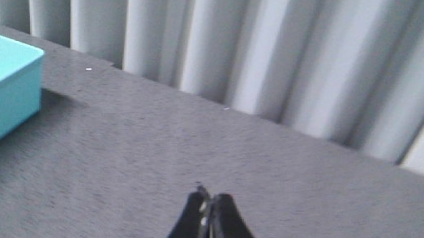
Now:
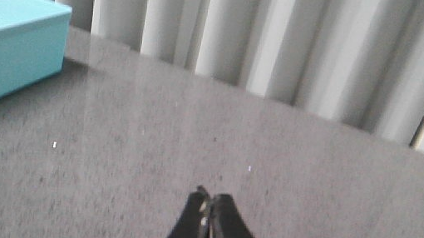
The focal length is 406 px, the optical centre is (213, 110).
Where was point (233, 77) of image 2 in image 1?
[219, 94]
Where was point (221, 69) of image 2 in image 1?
[207, 87]
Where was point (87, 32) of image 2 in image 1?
[66, 48]
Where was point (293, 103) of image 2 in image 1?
[280, 121]
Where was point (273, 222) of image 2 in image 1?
out of view
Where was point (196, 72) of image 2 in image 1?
[182, 91]
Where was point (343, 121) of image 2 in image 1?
[331, 140]
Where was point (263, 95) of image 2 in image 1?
[250, 113]
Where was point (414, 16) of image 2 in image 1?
[406, 36]
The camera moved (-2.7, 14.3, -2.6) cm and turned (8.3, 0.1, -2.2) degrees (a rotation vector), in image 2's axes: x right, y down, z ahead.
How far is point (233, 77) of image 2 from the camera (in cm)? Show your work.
In image 1: (219, 94)
Lens distortion: small
Without the rotation = (219, 94) rotated by (-8.3, -0.1, 2.2) degrees = (218, 153)
Shift in y = 153 - 77 = 76 px
Pixels from centre = 153 - 110 = 43 px
Depth = (focal length * move down - pixels from centre * move ahead) / shift = (406 * 14.3 - 43 * (-2.6)) / 76 = (5805.8 - (-111.8)) / 76 = 5917.6 / 76 = 77.9 cm
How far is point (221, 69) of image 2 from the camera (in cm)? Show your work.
In image 1: (207, 87)
Lens distortion: small
Without the rotation = (207, 87) rotated by (-8.3, -0.1, 2.2) degrees = (206, 146)
Shift in y = 146 - 69 = 77 px
Pixels from centre = 146 - 110 = 36 px
Depth = (focal length * move down - pixels from centre * move ahead) / shift = (406 * 14.3 - 36 * (-2.6)) / 77 = (5805.8 - (-93.6)) / 77 = 5899.4 / 77 = 76.6 cm
